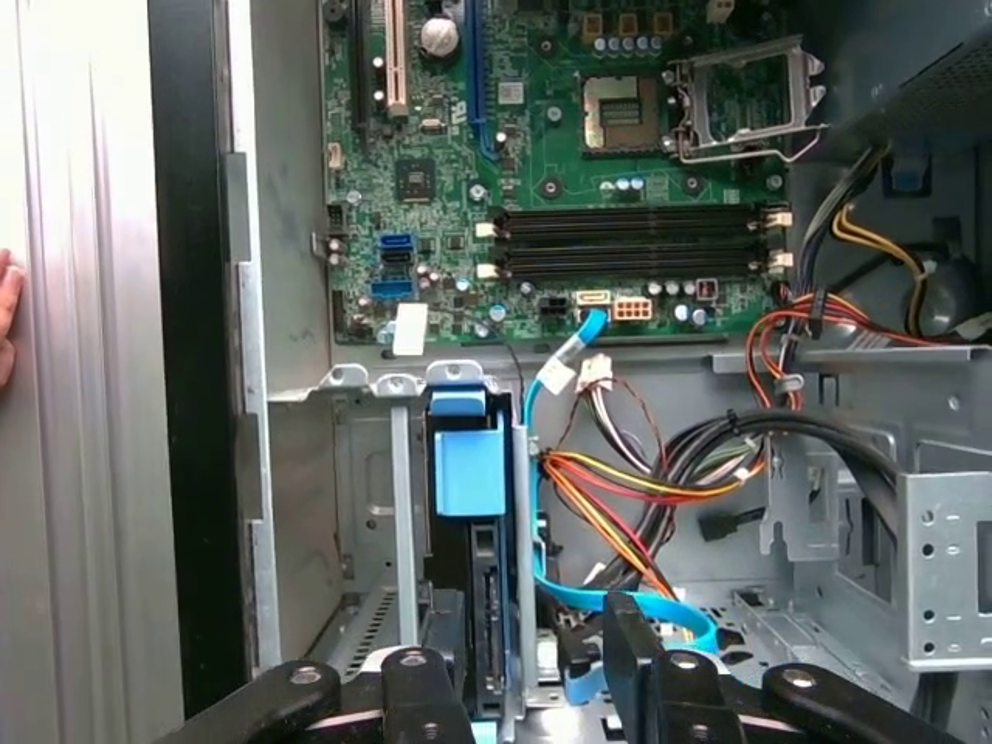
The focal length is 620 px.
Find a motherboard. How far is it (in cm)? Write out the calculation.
Position in the image: (543, 161)
Edge pixels: (326, 172), (785, 172)
Size in pixels = 785 − 326 = 459 px
Real size ≈ 24.3 cm
Distance from the camera = focal length × real size / size in pixels = 620 × 24.3 / 459 = 32.8 cm
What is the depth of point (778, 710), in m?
0.101
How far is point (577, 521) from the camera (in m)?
0.347
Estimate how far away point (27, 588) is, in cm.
35.5
